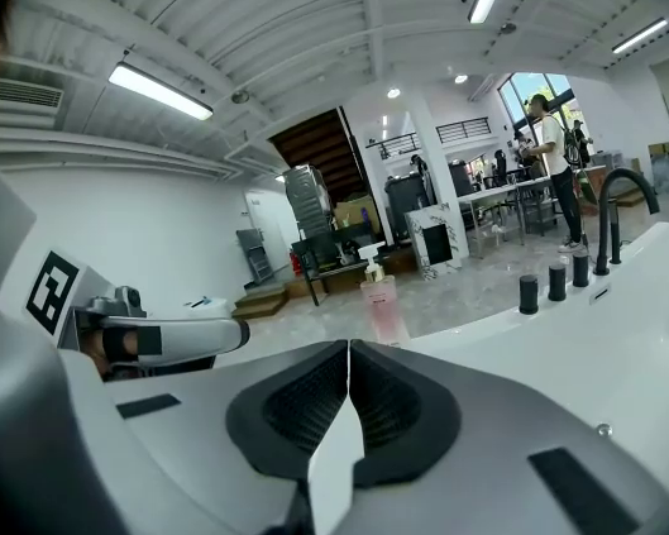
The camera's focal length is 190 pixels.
Are the camera and the point at (314, 134) separated by more than 400 cm?
=> no
Taking depth into account, what's the distance between the point at (223, 152) and the point at (196, 142), in centimeters? Tell me briefly.
=> It's about 66 cm.
Along the viewing direction, how far away is the point at (223, 152), in centimeters? Tell me briefly.
=> Somewhere near 298 cm.
